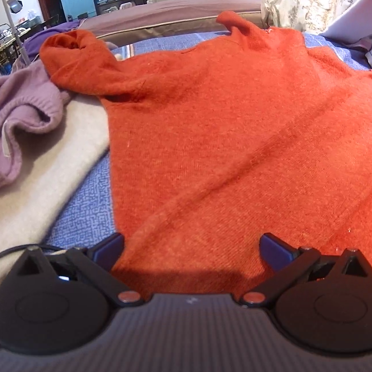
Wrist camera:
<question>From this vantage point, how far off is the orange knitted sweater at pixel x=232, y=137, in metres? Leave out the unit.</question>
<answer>0.200</answer>
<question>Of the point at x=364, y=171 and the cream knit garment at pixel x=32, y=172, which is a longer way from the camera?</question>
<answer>cream knit garment at pixel x=32, y=172</answer>
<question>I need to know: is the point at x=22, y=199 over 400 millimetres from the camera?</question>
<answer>No.</answer>
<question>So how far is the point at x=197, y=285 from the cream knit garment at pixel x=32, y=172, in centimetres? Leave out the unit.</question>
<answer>21.2</answer>
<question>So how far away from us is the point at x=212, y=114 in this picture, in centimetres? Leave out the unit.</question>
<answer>22.3</answer>
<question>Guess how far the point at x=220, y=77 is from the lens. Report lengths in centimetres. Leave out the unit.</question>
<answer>26.5</answer>
